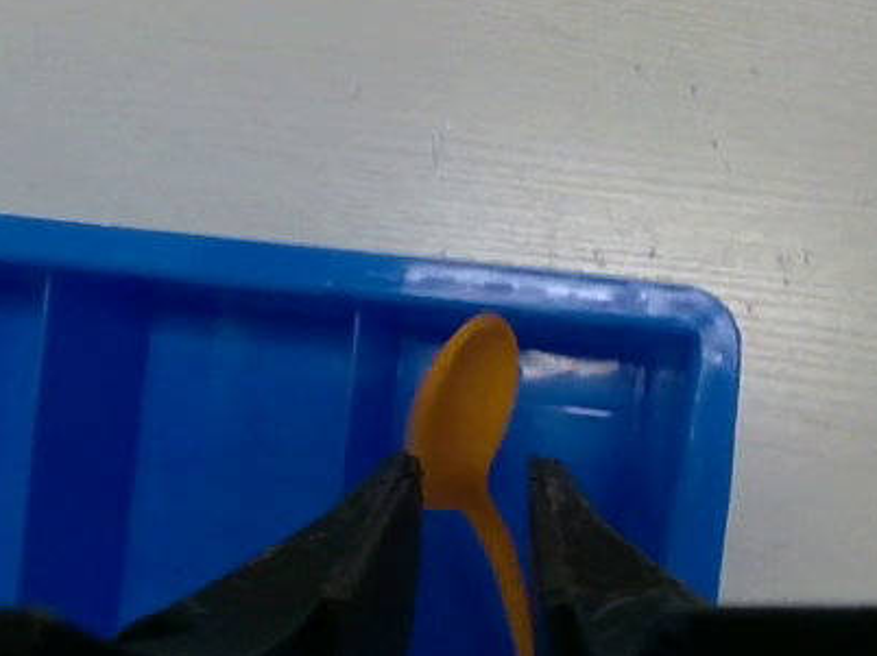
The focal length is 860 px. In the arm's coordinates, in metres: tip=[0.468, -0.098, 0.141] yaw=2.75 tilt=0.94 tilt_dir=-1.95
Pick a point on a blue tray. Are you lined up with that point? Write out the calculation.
Blue tray: pixel (79, 415)
Going straight down, the gripper lands at: (495, 454)
Offset right in the picture ≈ -0.114 m
Offset up in the picture ≈ 0.011 m
Picture right, in the arm's axes = (cos(yaw), sin(yaw)) = (cos(2.75), sin(2.75)) = (-0.924, 0.382)
Picture up, in the arm's axes = (-sin(yaw), cos(yaw)) = (-0.382, -0.924)
Move = offset right × picture right + offset up × picture up = -0.114 × (-0.924, 0.382) + 0.011 × (-0.382, -0.924) = (0.101, -0.054) m
Target = tip + move = (0.468, -0.098) + (0.101, -0.054) = (0.569, -0.152) m
Distance to move = √(0.101² + (-0.054)²) = 0.115 m
Lined up (within 0.02 m)? 0.115 ≥ 0.02, so no
